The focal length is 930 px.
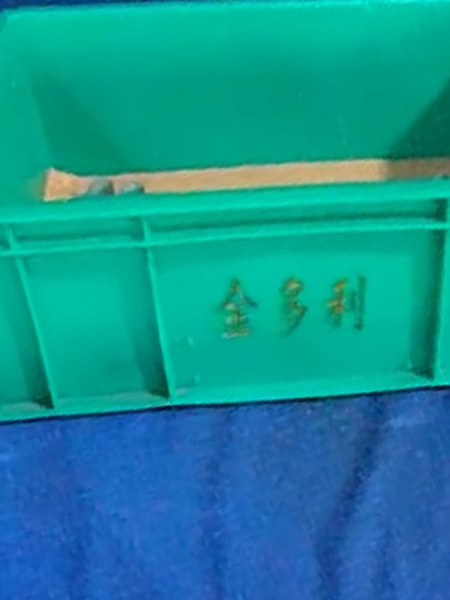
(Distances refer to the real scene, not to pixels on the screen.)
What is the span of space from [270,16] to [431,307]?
0.293 meters

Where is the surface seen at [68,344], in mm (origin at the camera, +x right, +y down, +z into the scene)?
(-88, 26, 541)

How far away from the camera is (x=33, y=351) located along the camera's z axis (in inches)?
21.63

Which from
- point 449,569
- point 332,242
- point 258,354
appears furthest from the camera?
point 258,354

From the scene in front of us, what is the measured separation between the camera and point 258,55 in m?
0.720

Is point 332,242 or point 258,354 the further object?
point 258,354

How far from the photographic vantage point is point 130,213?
1.571ft

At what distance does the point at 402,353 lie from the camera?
0.545 m

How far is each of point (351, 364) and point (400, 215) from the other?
109 mm

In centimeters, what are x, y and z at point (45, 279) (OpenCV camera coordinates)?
(-9.4, -1.1, 51.0)

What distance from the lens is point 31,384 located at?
1.846ft

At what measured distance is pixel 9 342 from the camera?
21.44 inches

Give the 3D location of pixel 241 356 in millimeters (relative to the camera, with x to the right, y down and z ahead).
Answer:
(10, 33, 547)

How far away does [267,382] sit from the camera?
55.9cm

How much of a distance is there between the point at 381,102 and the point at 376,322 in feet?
0.904

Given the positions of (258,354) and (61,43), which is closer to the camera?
(258,354)

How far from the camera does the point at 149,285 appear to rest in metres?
0.513

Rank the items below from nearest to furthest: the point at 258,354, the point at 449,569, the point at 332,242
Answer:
the point at 449,569
the point at 332,242
the point at 258,354

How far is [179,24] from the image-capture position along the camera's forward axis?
695 mm

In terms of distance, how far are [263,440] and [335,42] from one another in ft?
1.132

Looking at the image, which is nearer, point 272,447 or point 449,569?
point 449,569

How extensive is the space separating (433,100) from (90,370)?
0.369 m

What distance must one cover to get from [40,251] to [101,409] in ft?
0.379
